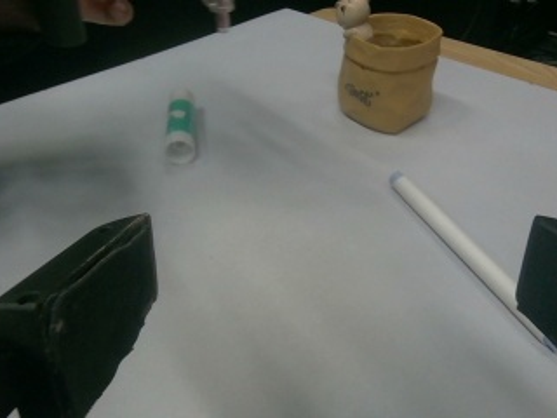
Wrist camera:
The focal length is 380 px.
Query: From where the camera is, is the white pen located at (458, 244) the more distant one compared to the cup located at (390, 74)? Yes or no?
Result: no
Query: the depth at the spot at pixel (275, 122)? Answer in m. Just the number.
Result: 0.362
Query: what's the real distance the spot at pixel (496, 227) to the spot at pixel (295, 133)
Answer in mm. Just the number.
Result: 184
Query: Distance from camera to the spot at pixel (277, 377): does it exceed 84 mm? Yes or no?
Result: yes
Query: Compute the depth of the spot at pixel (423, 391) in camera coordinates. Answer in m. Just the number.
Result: 0.175
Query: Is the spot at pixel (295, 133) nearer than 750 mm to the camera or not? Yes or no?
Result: yes
